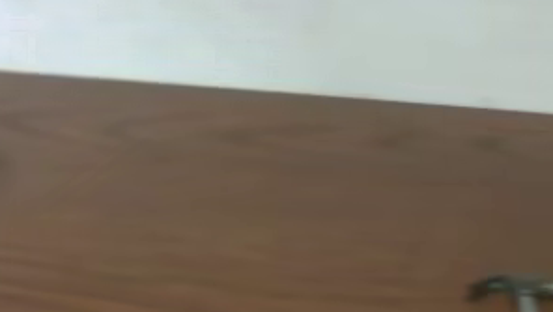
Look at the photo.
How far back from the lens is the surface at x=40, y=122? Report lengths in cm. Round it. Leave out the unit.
58

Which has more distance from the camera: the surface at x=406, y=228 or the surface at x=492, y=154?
surface at x=492, y=154

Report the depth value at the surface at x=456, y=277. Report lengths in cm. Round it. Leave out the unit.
37

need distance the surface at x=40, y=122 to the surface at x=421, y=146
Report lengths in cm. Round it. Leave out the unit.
33

